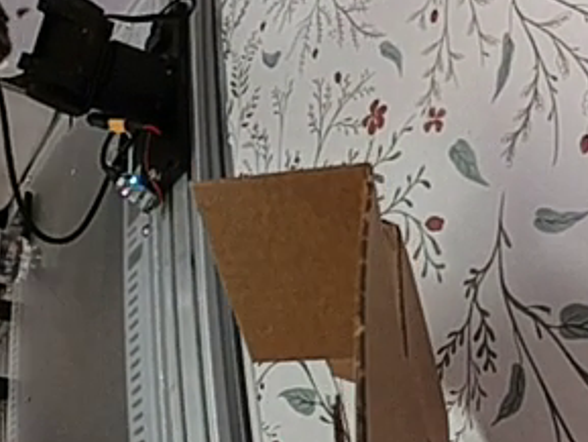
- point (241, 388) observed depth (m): 0.42
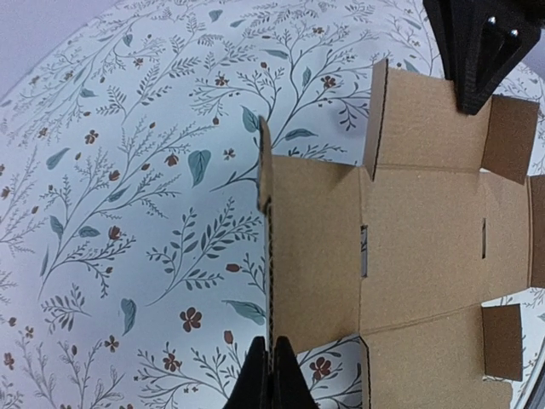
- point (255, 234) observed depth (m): 0.21
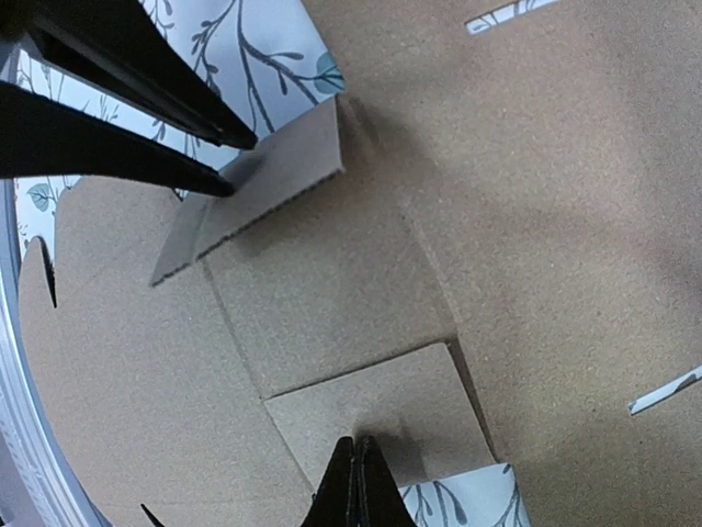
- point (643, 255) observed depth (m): 0.07
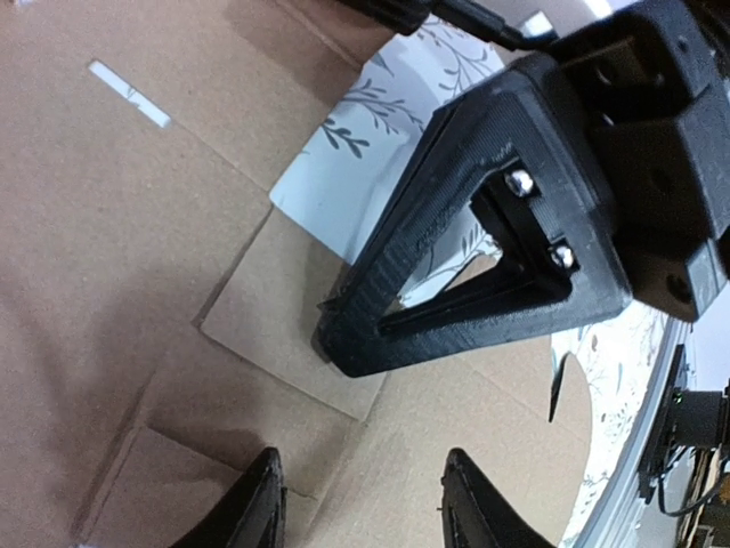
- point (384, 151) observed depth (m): 0.13
